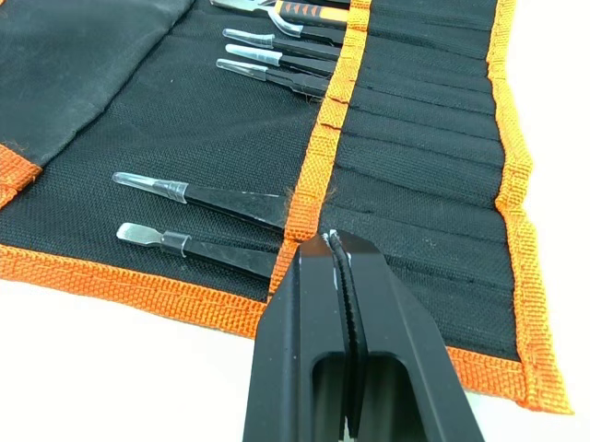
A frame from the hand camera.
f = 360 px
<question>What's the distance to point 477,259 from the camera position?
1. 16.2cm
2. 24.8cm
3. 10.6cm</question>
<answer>3</answer>
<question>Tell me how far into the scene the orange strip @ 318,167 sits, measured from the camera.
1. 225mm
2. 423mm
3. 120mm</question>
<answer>3</answer>
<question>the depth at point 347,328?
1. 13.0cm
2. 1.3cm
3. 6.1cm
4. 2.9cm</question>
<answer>3</answer>
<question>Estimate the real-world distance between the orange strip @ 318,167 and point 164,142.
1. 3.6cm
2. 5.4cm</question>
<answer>2</answer>
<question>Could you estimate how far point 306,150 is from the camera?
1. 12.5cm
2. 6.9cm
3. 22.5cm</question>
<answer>1</answer>
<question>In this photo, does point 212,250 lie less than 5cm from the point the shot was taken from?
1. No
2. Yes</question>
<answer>1</answer>
